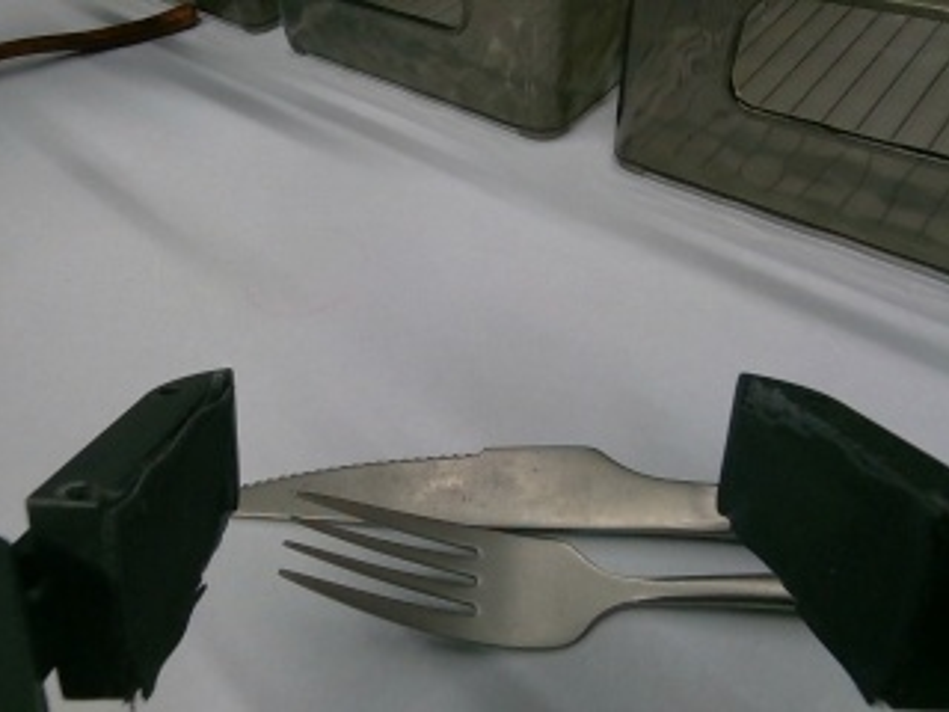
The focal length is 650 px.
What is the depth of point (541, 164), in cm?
21.7
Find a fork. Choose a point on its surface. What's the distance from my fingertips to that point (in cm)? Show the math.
Where the fingertips would meet: at (465, 393), depth ~ 11.2 cm
Fork: at (526, 591), depth ~ 13.0 cm
Ahead = object depth - fingertip depth = 13.0 - 11.2 = 1.8 cm
Right of the fingertips ~ 1.4 cm
Down from the fingertips ~ 4.1 cm
Straight-line distance = sqrt(ahead**2 + right**2 + down**2) = sqrt(1.8**2 + 1.4**2 + 4.1**2) = 4.7 cm
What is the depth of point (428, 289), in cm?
18.8
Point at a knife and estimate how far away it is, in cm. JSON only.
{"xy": [556, 488], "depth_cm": 14.3}
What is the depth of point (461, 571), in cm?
13.4
